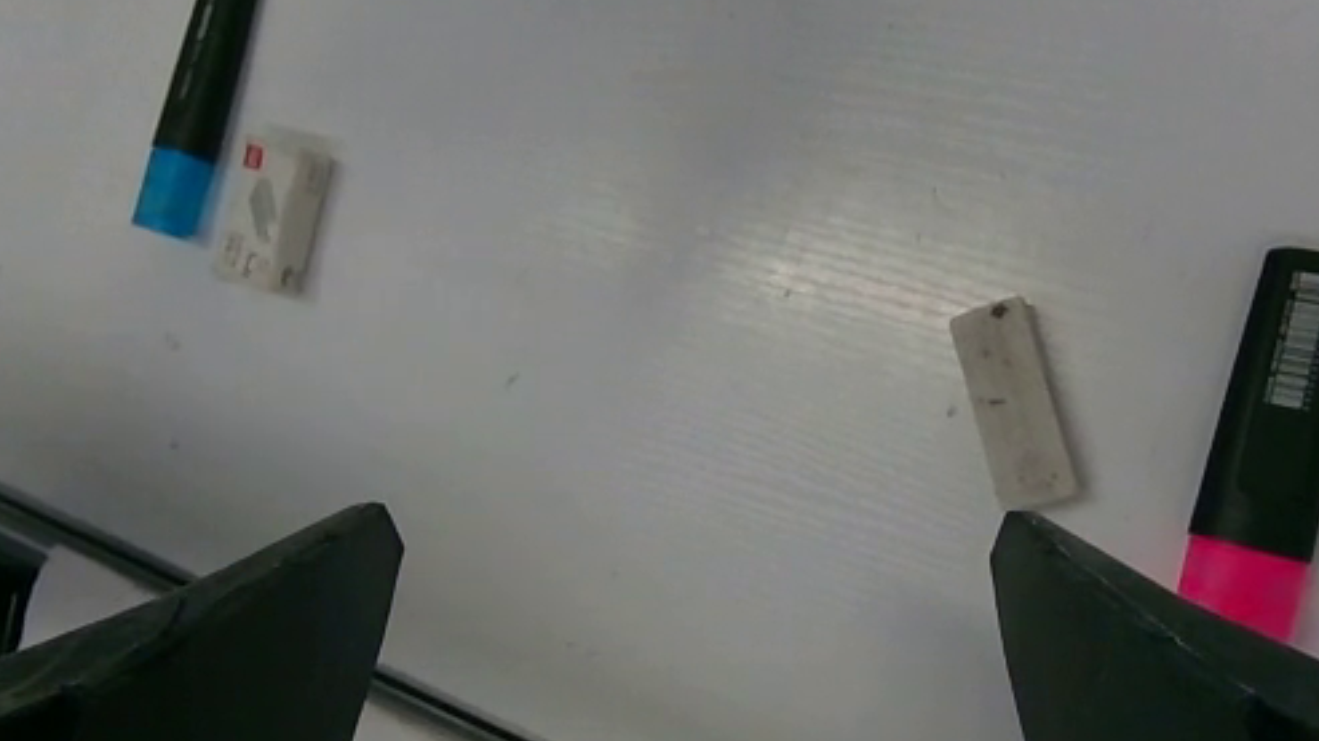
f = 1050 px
How wide does the white eraser at (993, 338) measure?
2.0 centimeters.
The white eraser at (993, 338) to the blue-and-black marker at (215, 44), how far?
31.6 centimeters.
what length is the white eraser at (993, 338)
5.3 centimeters.
Estimate how far from the lens the pink highlighter at (1290, 381) is.
24.5 centimeters.
